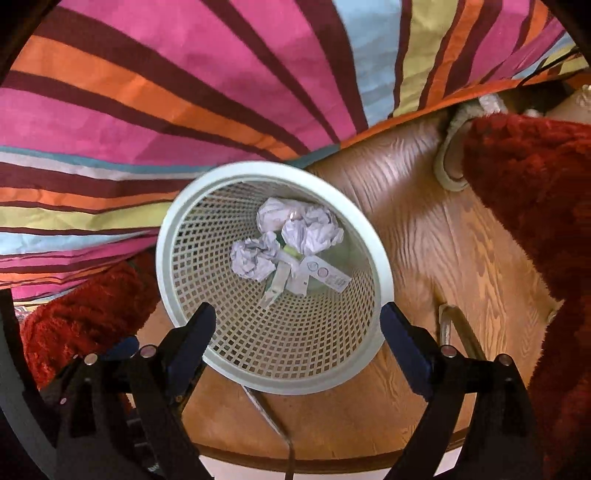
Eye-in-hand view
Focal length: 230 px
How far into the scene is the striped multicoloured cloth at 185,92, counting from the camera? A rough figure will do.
8 cm, roughly.
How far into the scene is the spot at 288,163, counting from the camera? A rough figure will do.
25 cm, roughly.
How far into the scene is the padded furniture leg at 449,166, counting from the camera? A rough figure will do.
30 cm, roughly.
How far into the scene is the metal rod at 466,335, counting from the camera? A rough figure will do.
25 cm, roughly.
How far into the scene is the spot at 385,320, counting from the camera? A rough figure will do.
10 cm, roughly.
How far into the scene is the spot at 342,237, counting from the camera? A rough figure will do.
29 cm, roughly.
